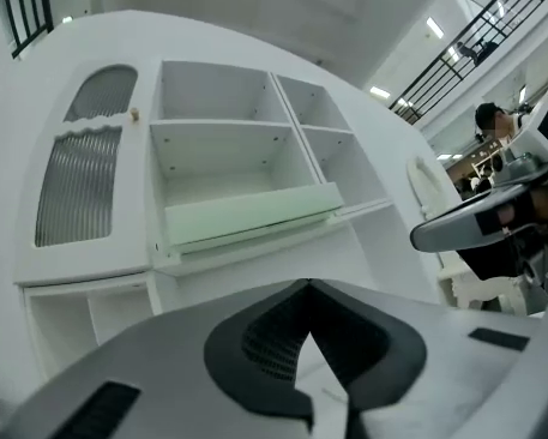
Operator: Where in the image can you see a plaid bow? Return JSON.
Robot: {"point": null}
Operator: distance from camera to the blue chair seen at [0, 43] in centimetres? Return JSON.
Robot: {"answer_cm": null}
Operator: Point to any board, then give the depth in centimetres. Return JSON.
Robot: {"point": [251, 220], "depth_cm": 29.5}
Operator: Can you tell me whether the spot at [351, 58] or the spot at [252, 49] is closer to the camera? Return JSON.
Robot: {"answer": "spot at [252, 49]"}
